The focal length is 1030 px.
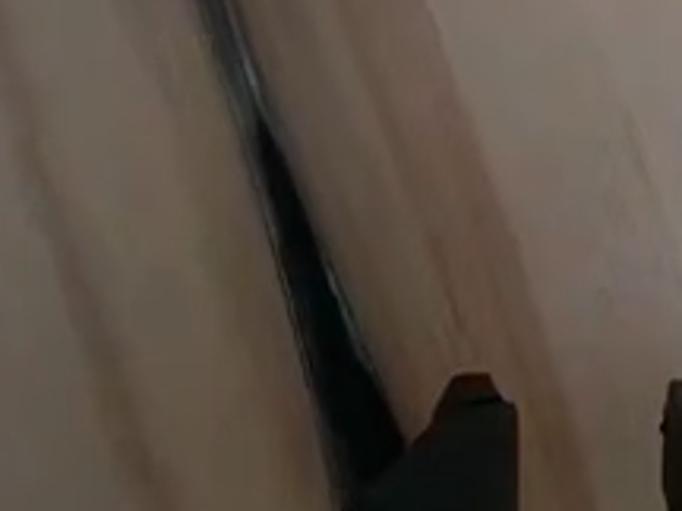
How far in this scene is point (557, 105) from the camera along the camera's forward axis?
119mm

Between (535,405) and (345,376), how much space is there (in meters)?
0.023

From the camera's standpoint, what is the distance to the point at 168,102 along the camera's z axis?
0.124m

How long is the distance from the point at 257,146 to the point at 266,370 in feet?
0.086

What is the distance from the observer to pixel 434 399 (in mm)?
121

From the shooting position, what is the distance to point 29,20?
126 mm

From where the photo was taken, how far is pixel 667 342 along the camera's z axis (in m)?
0.117

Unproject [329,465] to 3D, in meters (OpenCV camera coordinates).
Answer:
(-0.001, 0.025, 0.122)

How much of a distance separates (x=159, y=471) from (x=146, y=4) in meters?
0.054

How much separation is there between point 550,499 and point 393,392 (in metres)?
0.023

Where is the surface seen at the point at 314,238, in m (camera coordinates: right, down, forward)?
(-0.003, -0.002, 0.122)

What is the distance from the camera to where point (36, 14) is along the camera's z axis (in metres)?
0.126

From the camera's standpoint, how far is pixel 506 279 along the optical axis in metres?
0.120

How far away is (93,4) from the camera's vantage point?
0.412ft

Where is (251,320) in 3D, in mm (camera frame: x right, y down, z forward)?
(-10, 8, 123)

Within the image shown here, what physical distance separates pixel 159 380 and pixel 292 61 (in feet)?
0.132

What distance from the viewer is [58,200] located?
0.413ft

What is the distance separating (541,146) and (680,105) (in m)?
0.017
